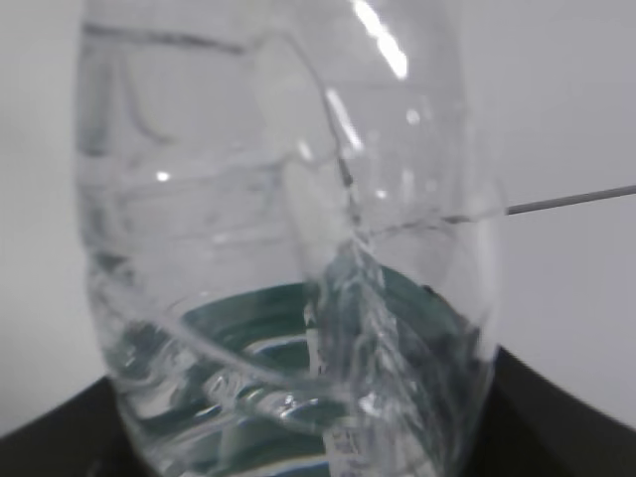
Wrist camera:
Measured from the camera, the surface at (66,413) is 2.9 inches away.
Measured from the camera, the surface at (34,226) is 10.2 inches away.
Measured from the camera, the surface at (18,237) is 9.7 inches away.
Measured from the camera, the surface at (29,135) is 10.6 inches away.
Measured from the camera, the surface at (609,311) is 11.2 inches away.
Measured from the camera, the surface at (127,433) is 2.6 inches away.
